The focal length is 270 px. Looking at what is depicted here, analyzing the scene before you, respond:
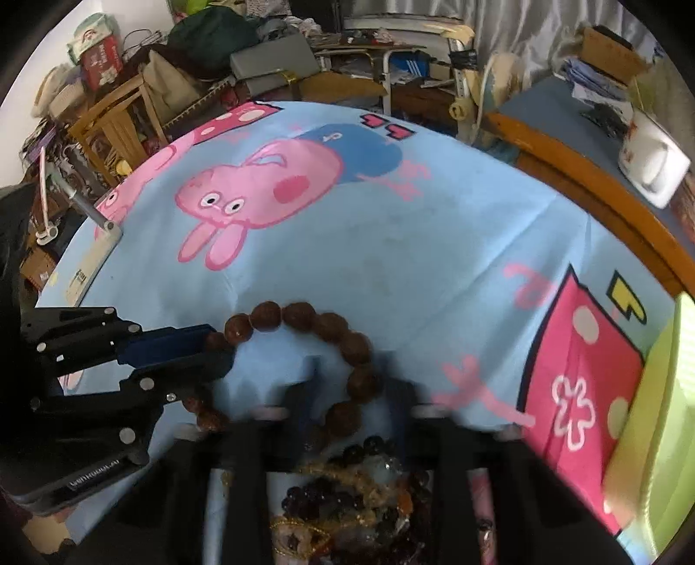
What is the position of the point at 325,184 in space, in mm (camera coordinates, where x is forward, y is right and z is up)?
(198, -18, 89)

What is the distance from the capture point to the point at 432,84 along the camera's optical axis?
1111 mm

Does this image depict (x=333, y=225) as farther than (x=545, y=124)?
No

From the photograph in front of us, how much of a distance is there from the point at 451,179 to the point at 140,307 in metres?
0.269

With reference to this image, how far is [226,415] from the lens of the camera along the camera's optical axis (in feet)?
0.390

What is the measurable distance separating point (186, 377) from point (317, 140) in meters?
0.246

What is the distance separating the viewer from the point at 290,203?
191 millimetres

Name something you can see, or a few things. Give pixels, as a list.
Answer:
- phone stand [94,257]
- ring [300,314]

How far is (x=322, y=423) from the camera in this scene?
0.374ft

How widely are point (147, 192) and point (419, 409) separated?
14.39 inches

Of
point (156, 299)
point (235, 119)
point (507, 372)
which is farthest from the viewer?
point (235, 119)

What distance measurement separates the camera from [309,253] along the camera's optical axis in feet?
0.539

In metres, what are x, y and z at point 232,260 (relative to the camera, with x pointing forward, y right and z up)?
(0.168, -0.079, 0.025)

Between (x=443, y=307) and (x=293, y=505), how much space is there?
0.123 meters

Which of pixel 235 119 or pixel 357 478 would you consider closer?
pixel 357 478

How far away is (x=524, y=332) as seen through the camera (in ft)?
0.413

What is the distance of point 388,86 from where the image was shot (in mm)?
1090

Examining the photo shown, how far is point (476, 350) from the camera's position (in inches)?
4.91
